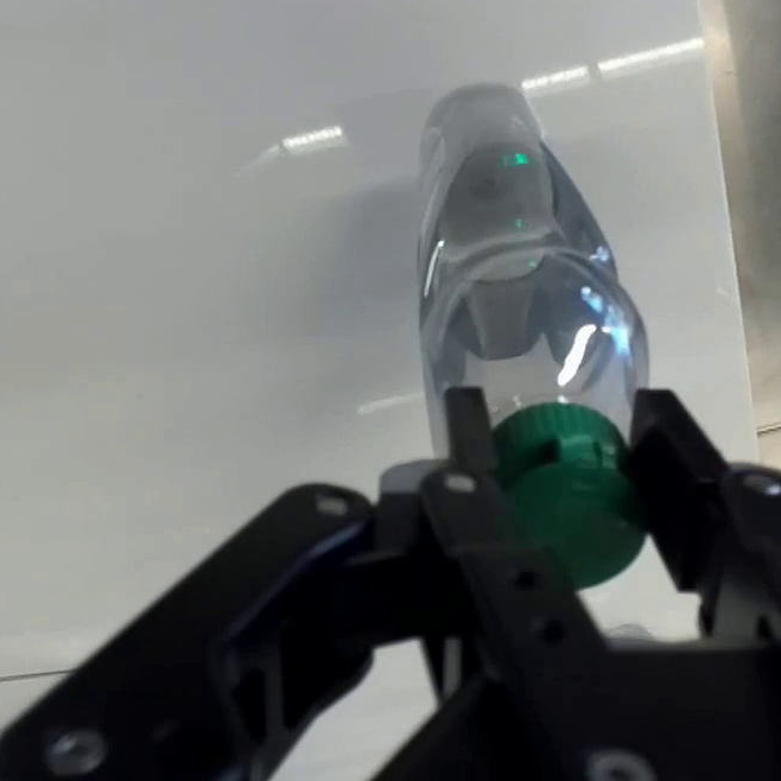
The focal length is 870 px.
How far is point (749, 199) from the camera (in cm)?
58.1
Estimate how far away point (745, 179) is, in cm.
57.7
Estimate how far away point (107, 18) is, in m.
0.367
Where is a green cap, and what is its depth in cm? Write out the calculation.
Pixel: (558, 438)
Endpoints: (548, 404), (590, 585)
Span in the image = √((590 - 548)² + (585 - 404)²) = 186 px
True span ≈ 3.4 cm
Depth = focal length × true span / span in the image = 870 × 3.4 / 186 = 15.9 cm
